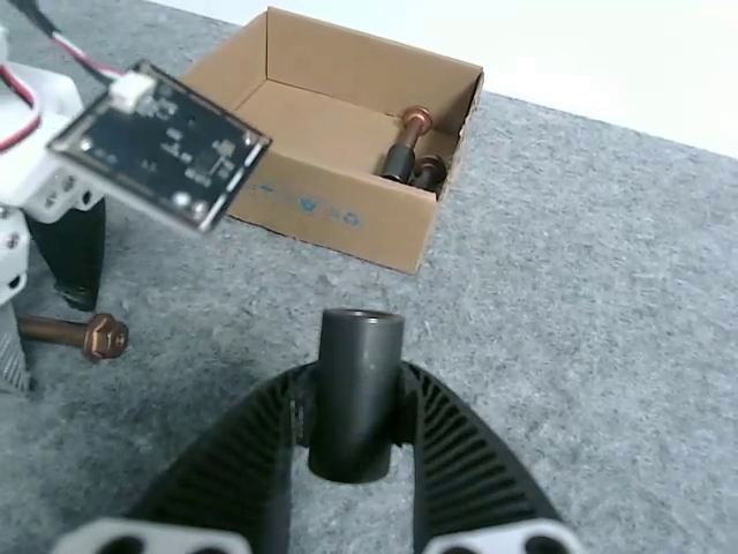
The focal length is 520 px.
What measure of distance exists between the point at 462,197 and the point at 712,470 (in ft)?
0.627

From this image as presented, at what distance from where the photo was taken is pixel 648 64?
0.392 metres

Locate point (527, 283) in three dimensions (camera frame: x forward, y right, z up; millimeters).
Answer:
(282, 78, -3)

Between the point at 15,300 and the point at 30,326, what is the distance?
25 millimetres

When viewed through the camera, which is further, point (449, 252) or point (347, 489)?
point (449, 252)

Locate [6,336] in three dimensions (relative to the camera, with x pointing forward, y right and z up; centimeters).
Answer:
(18.1, -13.1, -2.0)

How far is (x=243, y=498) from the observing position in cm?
8.0

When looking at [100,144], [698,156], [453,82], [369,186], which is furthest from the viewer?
[698,156]

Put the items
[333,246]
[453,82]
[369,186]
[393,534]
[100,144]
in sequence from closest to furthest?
[100,144], [393,534], [369,186], [333,246], [453,82]

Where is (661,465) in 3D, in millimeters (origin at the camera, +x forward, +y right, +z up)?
(219, 116, -79)

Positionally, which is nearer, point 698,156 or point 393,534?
point 393,534

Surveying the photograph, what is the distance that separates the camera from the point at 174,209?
113 millimetres

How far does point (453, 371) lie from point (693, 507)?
108mm

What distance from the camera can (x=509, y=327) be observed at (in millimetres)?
258

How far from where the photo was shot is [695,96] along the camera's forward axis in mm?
399

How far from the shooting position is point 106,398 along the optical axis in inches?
7.91

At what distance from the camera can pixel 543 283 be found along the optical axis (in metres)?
0.285

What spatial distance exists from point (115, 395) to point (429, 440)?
0.153 metres

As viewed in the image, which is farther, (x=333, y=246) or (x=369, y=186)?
(x=333, y=246)

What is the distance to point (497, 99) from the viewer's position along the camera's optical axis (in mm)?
423

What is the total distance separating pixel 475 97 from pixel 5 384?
0.275m

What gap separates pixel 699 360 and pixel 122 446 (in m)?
0.265

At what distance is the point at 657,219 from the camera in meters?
0.343
